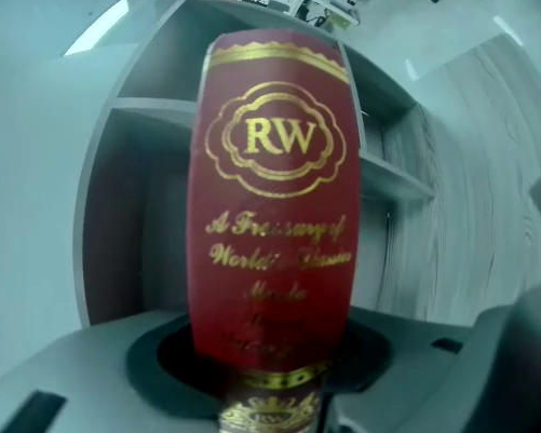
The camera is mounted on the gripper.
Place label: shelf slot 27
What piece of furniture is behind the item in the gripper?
There is a grey shelf unit with open compartments behind it.
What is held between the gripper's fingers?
a red book with gold lettering
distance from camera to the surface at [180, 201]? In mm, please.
Maybe 223 millimetres.
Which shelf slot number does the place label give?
slot 27
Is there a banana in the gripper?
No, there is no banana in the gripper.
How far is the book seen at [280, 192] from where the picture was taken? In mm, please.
Roughly 48 millimetres.
